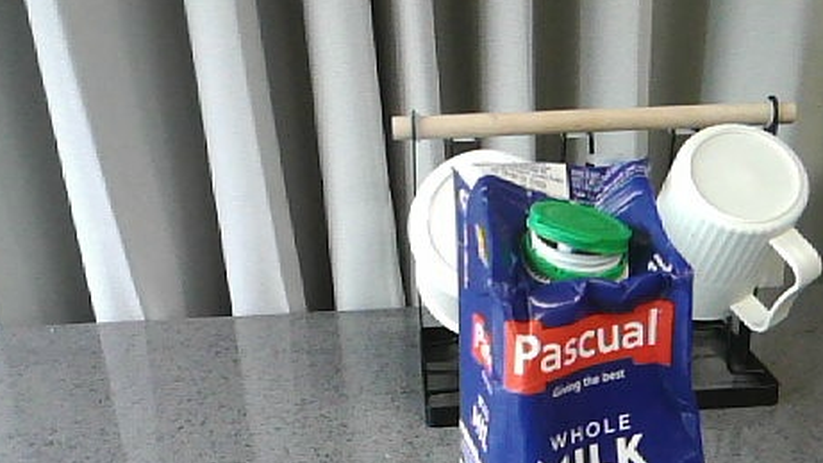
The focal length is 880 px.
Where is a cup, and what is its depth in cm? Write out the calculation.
Pixel: (734, 193)
Edges: (710, 127), (776, 324)
Apparent span = √((776 − 710)² + (324 − 127)²) = 208 px
Physical span ≈ 12.0 cm
Depth = focal length × physical span ÷ apparent span = 880 × 12.0 ÷ 208 = 50.8 cm
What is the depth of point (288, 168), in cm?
68.7
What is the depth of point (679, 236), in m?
0.50
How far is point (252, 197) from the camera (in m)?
0.68
